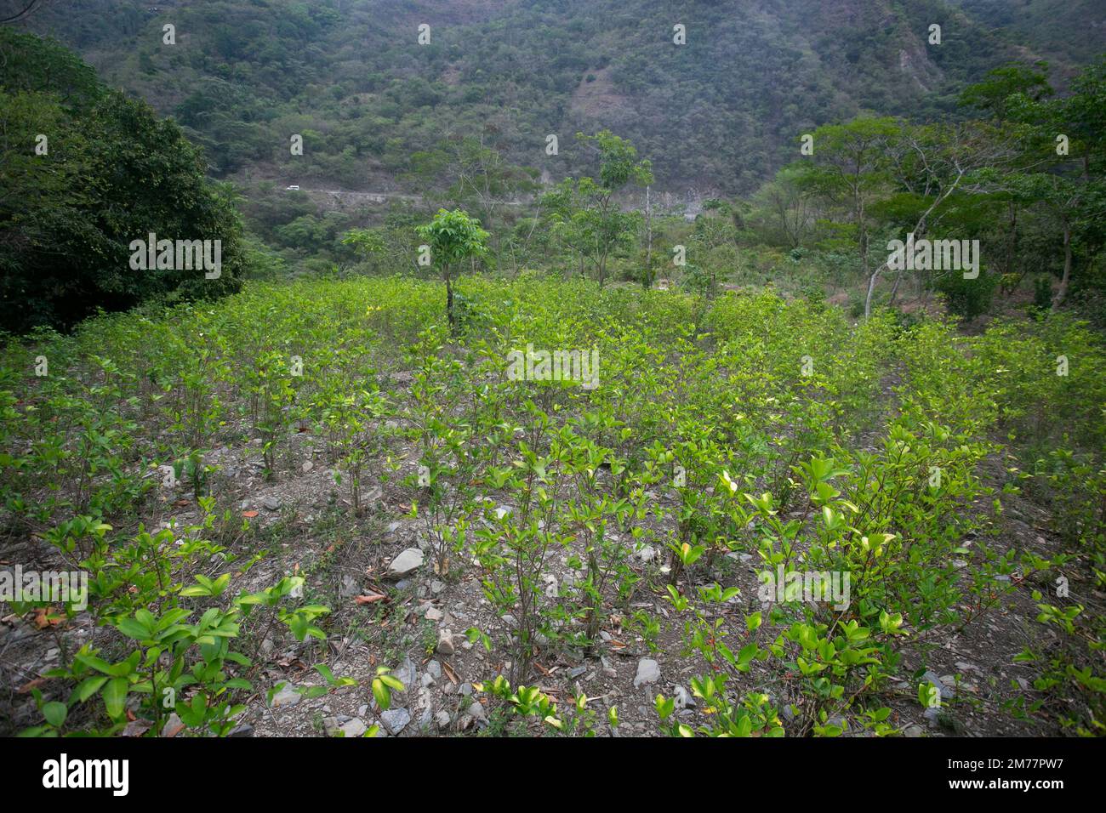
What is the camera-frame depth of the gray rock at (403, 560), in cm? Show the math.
Edge pixels: (389, 575), (421, 549)
Actual size parallel to the image plane ≈ 24.9 cm
Size in the image = sqrt((421 - 389)^2 + (575 - 549)^2) = 41 px
Focal length ≈ 450 px
Depth = focal length * actual size / size in the image = 450 * 24.9 / 41 = 273.3 cm
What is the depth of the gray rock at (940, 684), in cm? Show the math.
Edge pixels: (927, 670), (953, 697)
Actual size parallel to the image plane ≈ 18.4 cm
Size in the image = sqrt((953 - 927)^2 + (697 - 670)^2) = 37 px
Depth = focal length * actual size / size in the image = 450 * 18.4 / 37 = 223.8 cm
